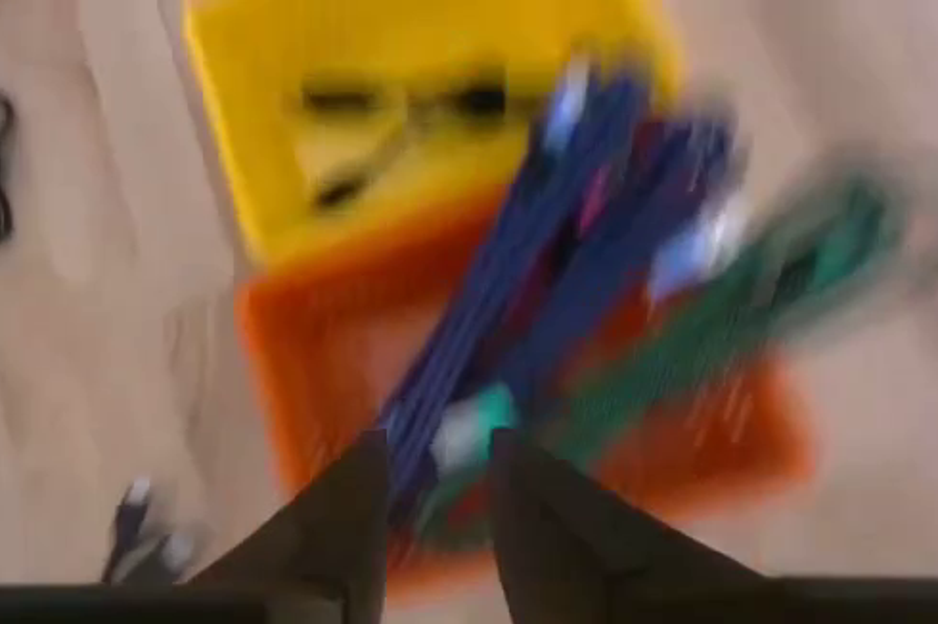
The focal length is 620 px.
you're the gripper. is the yellow basket seen at (410, 44) less than 13 cm from your fingertips? (yes/no)
no
you're the gripper. is the orange bin seen at (341, 314) less than 18 cm from your fingertips? (yes/no)
yes
